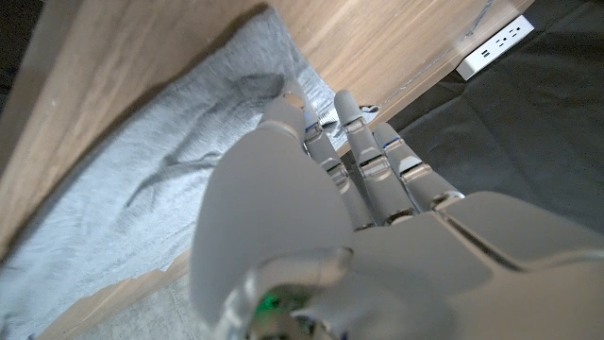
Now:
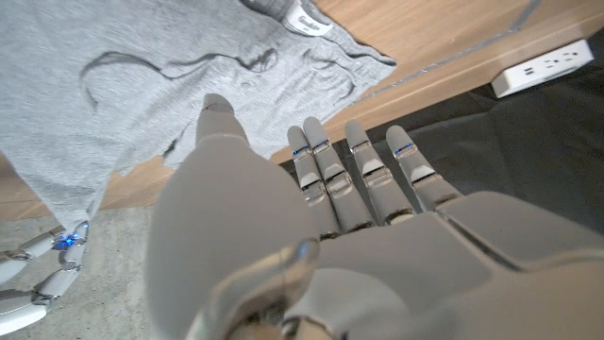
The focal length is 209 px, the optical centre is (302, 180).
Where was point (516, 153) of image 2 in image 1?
[498, 122]
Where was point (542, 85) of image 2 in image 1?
[498, 59]
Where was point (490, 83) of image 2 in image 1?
[455, 70]
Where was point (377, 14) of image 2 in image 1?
[367, 75]
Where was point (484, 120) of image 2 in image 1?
[461, 102]
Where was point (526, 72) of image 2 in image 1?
[483, 55]
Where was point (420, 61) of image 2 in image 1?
[400, 84]
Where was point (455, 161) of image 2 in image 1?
[448, 146]
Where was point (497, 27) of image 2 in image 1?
[456, 39]
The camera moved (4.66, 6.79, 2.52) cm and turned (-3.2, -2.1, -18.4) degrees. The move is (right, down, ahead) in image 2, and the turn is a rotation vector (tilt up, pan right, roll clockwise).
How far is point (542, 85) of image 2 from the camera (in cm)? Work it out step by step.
In image 1: (498, 59)
Lens distortion: small, but non-square pixels can throw off triangulation
Depth by eye ≈ 52.8 cm
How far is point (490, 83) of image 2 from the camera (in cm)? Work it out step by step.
In image 1: (455, 70)
Lens distortion: small, but non-square pixels can throw off triangulation
Depth by eye ≈ 57.2 cm
